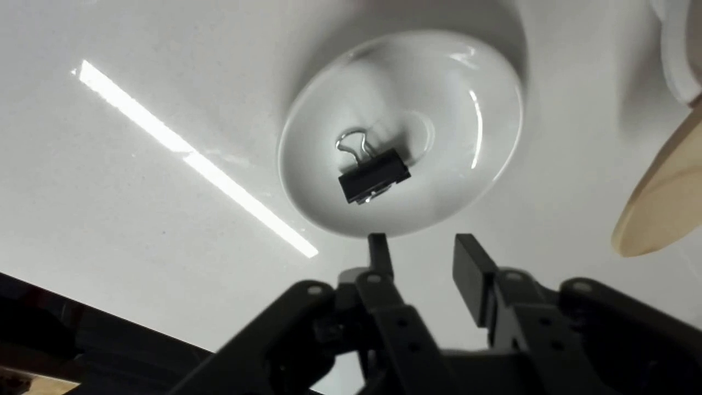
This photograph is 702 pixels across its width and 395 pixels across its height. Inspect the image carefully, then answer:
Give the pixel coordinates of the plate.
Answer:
(455,126)

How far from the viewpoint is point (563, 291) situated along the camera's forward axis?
0.378 ft

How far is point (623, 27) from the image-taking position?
18.6cm

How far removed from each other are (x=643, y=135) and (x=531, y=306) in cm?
20.5

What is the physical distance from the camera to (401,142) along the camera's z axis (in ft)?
0.656

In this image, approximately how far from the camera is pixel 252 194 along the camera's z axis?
0.214m

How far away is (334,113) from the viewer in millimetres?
179

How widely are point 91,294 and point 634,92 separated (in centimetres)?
33.0

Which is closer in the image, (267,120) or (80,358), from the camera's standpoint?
(267,120)

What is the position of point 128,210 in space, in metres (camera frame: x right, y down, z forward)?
(-0.113, 0.006, 0.202)

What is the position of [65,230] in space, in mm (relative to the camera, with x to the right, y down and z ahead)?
(-144, 15, 201)

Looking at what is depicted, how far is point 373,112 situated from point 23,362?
51.8 cm

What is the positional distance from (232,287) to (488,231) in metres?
0.182

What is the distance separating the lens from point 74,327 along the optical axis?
548 millimetres

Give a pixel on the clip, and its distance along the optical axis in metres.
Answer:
(375, 176), 0.195 metres

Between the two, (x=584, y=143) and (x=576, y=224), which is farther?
(x=576, y=224)

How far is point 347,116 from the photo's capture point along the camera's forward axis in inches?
7.17

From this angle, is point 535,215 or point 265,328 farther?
point 535,215

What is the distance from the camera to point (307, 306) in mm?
108
